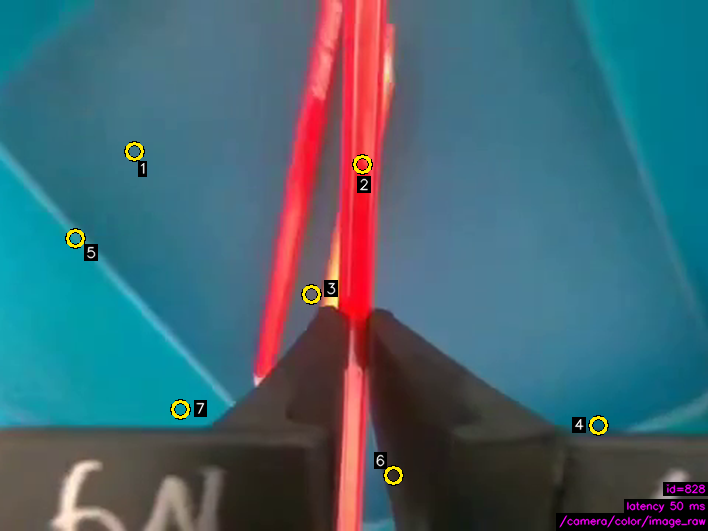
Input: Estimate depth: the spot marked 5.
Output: 0.158 m
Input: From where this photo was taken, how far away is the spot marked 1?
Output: 0.147 m
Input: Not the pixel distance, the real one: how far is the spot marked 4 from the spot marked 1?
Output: 0.205 m
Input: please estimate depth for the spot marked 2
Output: 0.091 m
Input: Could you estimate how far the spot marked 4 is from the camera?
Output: 0.203 m
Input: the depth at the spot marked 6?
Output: 0.083 m
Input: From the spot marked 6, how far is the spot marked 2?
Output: 0.056 m
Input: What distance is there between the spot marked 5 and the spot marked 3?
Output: 0.085 m
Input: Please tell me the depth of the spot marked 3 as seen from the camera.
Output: 0.170 m
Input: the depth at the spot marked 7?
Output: 0.168 m
